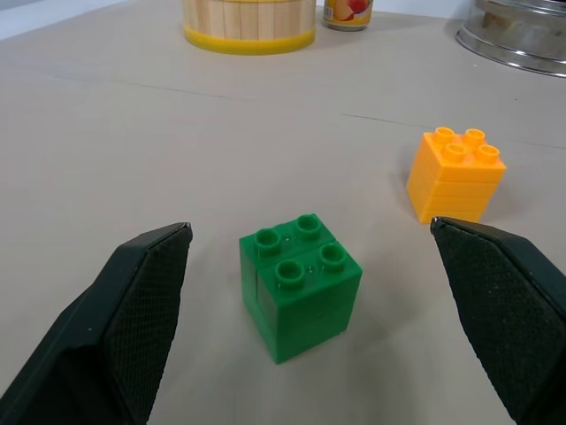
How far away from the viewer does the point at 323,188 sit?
0.201 m

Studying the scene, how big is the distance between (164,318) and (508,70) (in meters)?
0.453

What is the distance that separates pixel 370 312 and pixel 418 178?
0.268ft

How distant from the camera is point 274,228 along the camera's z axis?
0.413 ft

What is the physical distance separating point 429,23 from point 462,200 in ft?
1.519

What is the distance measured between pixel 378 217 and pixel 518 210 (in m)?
0.087

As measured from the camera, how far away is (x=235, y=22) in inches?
14.12

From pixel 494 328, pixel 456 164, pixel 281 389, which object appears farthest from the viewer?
pixel 456 164

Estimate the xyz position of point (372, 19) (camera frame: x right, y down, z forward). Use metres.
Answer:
(0.130, -0.288, 0.518)

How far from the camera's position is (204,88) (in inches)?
11.85

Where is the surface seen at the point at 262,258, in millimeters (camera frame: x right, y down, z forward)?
(-8, 16, 117)

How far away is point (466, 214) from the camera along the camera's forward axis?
17.8 centimetres

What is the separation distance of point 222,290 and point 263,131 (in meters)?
0.136

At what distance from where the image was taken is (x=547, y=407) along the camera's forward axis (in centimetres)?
6.0

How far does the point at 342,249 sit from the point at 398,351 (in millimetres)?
47

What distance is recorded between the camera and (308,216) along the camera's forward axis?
129mm

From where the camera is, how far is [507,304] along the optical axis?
68 mm

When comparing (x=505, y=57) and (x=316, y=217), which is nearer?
(x=316, y=217)

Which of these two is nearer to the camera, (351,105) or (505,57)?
(351,105)

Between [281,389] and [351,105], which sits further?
[351,105]

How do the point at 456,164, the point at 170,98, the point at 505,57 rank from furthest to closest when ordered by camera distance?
the point at 505,57 → the point at 170,98 → the point at 456,164

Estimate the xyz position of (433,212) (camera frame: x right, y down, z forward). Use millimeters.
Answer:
(75, 0, 177)

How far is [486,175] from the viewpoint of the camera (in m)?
0.162
